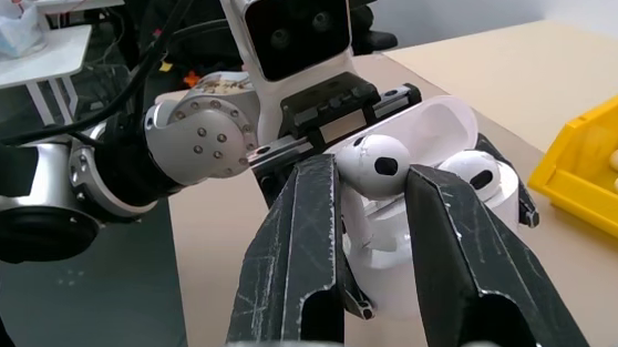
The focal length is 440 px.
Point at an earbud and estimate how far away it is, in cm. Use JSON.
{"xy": [373, 164], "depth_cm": 9.3}
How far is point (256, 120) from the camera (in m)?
0.251
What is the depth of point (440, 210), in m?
0.074
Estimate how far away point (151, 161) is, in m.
0.266
